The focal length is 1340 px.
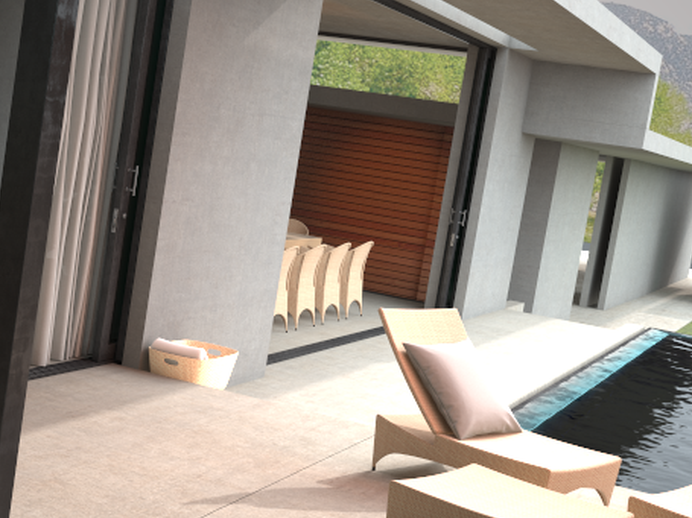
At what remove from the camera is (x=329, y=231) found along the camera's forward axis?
21635 millimetres

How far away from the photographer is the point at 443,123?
19435mm

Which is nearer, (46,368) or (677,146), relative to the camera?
(46,368)

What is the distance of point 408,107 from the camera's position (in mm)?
17948

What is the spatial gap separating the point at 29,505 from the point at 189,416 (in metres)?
2.13

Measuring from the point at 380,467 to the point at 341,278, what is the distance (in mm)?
7598

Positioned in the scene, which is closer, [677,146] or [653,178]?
[677,146]

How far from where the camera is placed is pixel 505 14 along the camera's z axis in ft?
40.8

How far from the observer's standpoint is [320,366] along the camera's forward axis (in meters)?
11.5

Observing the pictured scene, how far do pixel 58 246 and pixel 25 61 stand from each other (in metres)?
3.98

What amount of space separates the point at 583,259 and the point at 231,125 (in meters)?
34.4

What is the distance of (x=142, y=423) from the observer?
711 centimetres

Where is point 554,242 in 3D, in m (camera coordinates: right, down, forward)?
(3.13, -0.25, 20.91)

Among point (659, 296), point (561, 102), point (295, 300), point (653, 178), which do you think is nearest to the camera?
point (295, 300)

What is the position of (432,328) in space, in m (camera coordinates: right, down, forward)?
(0.45, 0.37, 7.24)

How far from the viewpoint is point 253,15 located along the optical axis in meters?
9.21

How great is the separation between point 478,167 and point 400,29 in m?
1.90

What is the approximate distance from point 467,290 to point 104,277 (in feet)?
27.9

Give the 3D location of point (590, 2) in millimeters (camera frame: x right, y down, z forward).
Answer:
(2159, -2288, 12307)

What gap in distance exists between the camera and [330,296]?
14.1 metres

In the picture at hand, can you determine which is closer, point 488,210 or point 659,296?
point 488,210

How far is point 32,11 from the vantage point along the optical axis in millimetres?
4094

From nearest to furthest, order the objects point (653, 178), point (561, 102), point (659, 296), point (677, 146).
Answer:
point (561, 102) < point (677, 146) < point (653, 178) < point (659, 296)
